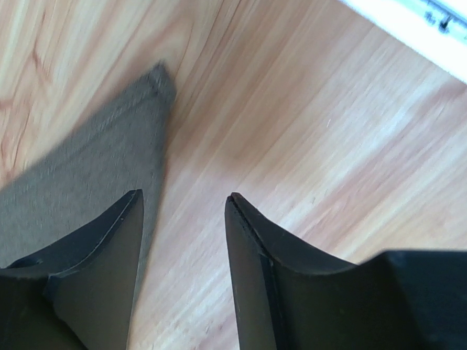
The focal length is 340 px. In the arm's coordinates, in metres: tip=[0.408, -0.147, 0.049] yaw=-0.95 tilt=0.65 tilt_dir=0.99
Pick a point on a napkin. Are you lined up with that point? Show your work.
Napkin: pixel (89, 177)
Where the gripper would land, going straight down: (199, 176)
Gap right in the picture ≈ -0.066 m
Gap up in the picture ≈ -0.006 m
Picture right, in the arm's axes = (cos(yaw), sin(yaw)) = (cos(-0.95), sin(-0.95)) = (0.582, -0.813)
Picture up, in the arm's axes = (-sin(yaw), cos(yaw)) = (0.813, 0.582)
Move = gap right × picture right + gap up × picture up = -0.066 × (0.582, -0.813) + (-0.006) × (0.813, 0.582) = (-0.043, 0.050) m
New position = tip + move = (0.408, -0.147) + (-0.043, 0.050) = (0.365, -0.097) m
Distance to move = √((-0.043)² + 0.050²) = 0.066 m
Lined up (within 0.02 m)? 0.066 ≥ 0.02, so no
